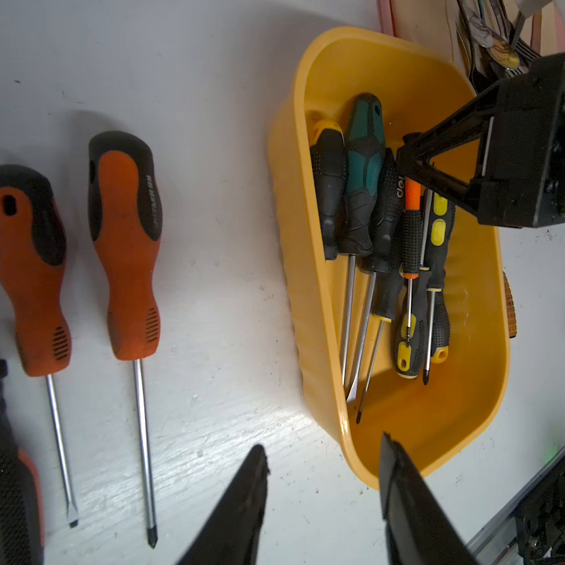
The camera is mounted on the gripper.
How far off is the teal-handled driver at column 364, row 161 from the hand's fingertips? No need to be exact. Answer in a sentence.
=> Distance from the claw tips to the teal-handled driver is estimated at 0.17 m.
How far off is the slim orange-and-black screwdriver from the hand's fingertips? No need to be exact. Answer in a sentence.
=> Distance from the claw tips to the slim orange-and-black screwdriver is estimated at 0.18 m.
